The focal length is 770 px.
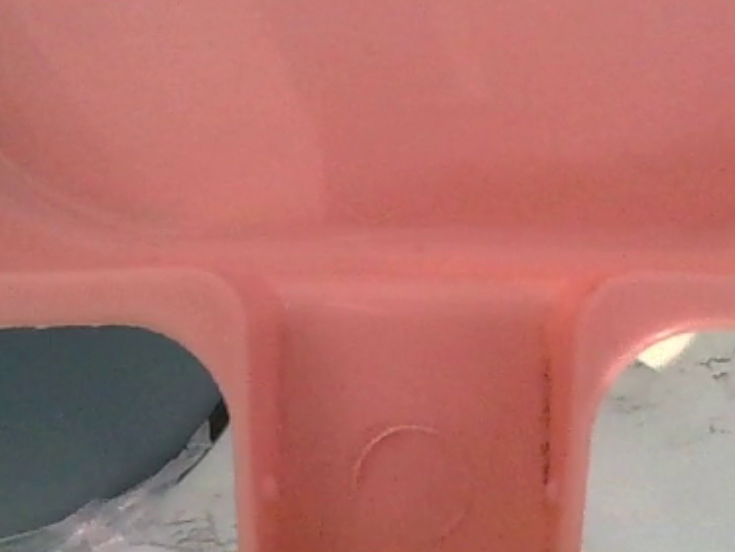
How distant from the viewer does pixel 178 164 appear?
3.61 inches

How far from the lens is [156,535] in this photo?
31.3cm

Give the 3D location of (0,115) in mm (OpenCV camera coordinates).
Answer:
(-43, -19, 94)

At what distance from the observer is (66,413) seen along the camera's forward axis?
223mm

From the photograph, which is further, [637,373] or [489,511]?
[637,373]

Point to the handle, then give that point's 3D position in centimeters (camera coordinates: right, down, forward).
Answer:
[399,549], at (0.2, 2.0, 5.6)

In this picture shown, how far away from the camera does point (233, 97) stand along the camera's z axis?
90 mm

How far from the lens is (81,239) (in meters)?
0.09

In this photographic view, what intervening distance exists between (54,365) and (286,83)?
13.9 centimetres

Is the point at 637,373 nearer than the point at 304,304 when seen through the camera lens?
No

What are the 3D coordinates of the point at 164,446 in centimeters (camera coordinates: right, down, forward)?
(-7.8, 6.6, 29.6)

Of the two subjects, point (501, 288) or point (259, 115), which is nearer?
point (501, 288)

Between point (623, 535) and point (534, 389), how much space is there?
28.5 centimetres

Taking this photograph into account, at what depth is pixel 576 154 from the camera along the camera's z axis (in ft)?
0.28

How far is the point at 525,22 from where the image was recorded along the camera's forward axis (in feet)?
0.28

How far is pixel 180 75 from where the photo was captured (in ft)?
0.30
